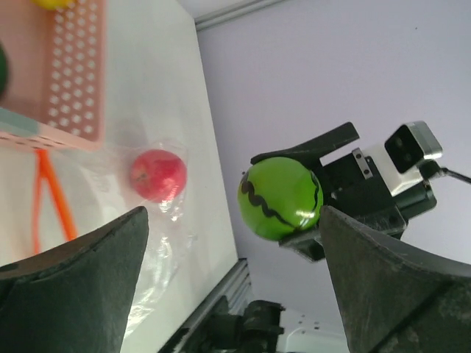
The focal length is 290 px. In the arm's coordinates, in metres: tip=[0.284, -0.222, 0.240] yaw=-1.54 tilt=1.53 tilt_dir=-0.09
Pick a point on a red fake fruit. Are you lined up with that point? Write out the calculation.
Red fake fruit: at (157, 170)
Where the gripper would land if lowered straight down: left of the image
Gap right in the image ≈ 0.145 m
Gap up in the image ≈ 0.159 m
Image right, in the arm's axes = (cos(yaw), sin(yaw)) = (cos(-1.54), sin(-1.54)) = (0.031, -1.000)
Image up, in the arm's axes = (-sin(yaw), cos(yaw)) = (1.000, 0.031)
Move = gap right × image right + gap up × image up = 0.145 × (0.031, -1.000) + 0.159 × (1.000, 0.031) = (0.163, -0.140) m
New position = tip + move = (0.284, -0.222) + (0.163, -0.140) = (0.447, -0.362) m
Distance to move = √(0.163² + (-0.140)²) = 0.215 m
Lined up (within 0.02 m)? 0.215 ≥ 0.02, so no
